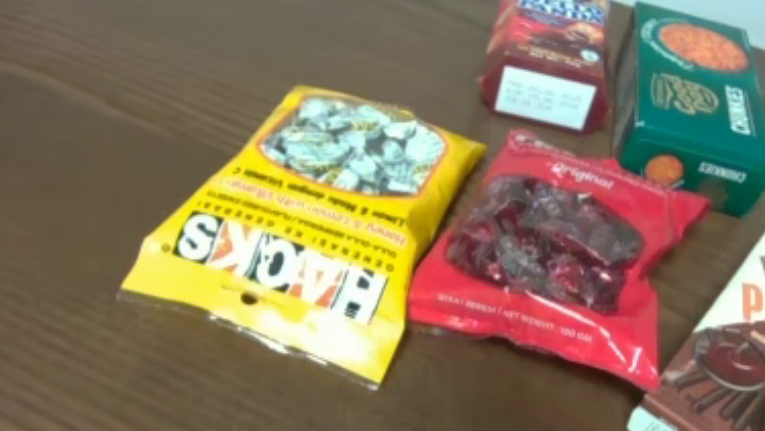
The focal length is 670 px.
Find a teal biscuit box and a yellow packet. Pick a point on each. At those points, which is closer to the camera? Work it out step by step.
Teal biscuit box: pixel (692, 127), depth ~ 34.9 cm
Yellow packet: pixel (294, 242), depth ~ 27.3 cm
Comparison: 27.3 < 34.9
Closer to the camera: yellow packet
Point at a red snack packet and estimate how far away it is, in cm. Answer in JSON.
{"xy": [529, 276], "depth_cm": 27.4}
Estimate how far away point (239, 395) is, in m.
0.249
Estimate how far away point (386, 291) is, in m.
0.269
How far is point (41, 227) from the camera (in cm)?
28.7
